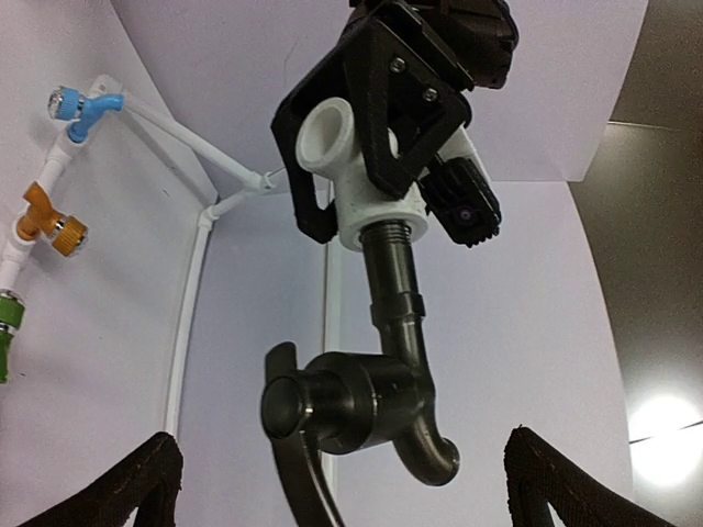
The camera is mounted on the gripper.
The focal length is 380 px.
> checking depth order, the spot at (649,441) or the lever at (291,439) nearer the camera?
The lever at (291,439).
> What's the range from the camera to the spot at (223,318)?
31.9 inches.
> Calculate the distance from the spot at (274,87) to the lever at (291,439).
28.6 inches.
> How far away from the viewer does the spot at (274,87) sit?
26.9 inches.
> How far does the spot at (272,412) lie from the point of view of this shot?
3.6 inches.
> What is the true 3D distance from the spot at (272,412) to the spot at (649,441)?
35.2 inches.
